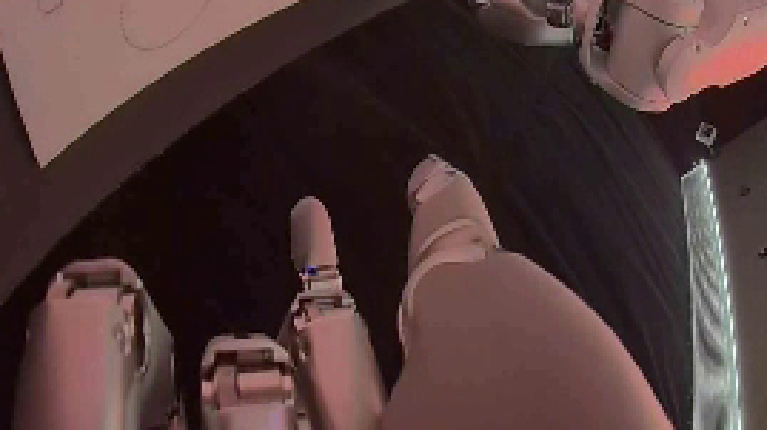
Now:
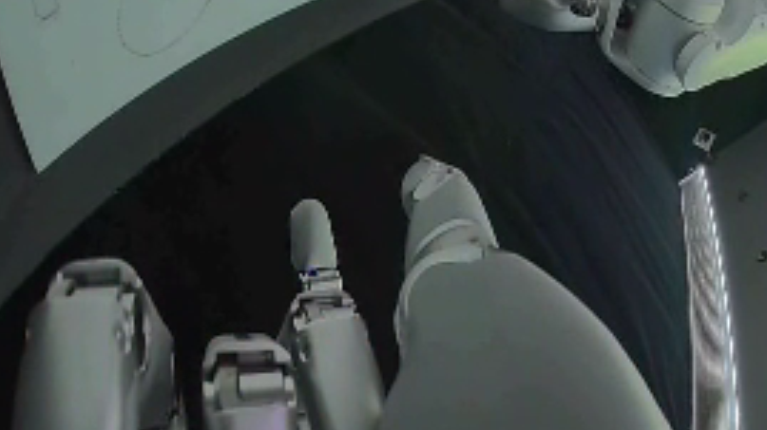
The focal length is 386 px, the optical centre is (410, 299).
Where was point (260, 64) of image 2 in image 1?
[262, 58]
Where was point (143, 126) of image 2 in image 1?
[146, 121]
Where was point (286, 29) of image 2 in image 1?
[288, 24]
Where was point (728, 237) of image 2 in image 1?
[730, 234]
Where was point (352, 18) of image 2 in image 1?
[353, 13]
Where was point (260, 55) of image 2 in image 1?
[262, 50]
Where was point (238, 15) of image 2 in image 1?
[240, 10]
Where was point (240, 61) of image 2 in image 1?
[243, 56]
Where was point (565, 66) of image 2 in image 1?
[566, 60]
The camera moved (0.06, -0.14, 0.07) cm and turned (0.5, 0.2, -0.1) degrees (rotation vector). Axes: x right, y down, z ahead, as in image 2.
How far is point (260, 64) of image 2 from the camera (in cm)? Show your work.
Match in image 1: (262, 58)
Lens distortion: too large to triangulate
Depth by eye ≈ 31.4 cm
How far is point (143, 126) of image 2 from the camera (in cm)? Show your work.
Match in image 1: (146, 121)
Lens distortion: too large to triangulate
Depth by eye ≈ 22.5 cm
